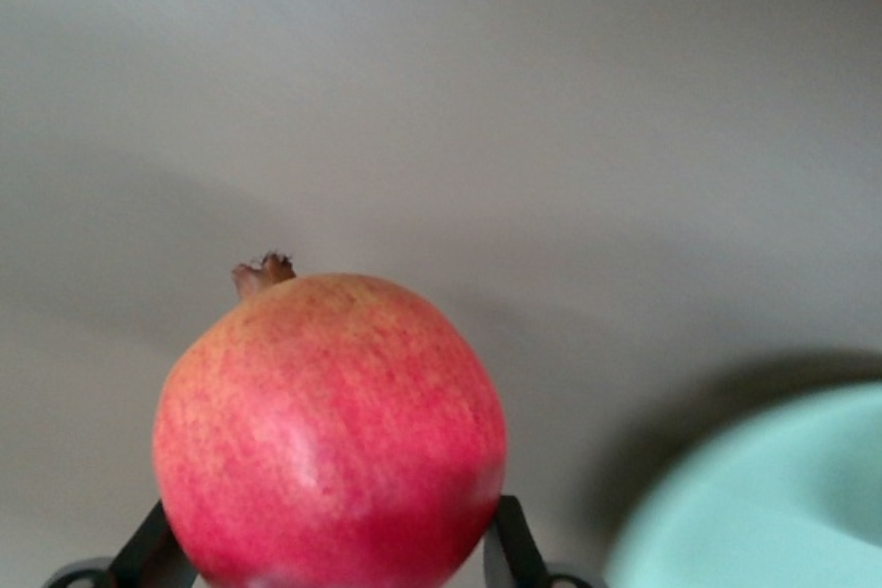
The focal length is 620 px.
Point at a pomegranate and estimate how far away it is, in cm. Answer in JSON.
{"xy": [330, 434], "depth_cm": 11.7}
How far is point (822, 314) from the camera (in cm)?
25.5
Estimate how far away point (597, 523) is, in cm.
29.0
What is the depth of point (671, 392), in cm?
27.0
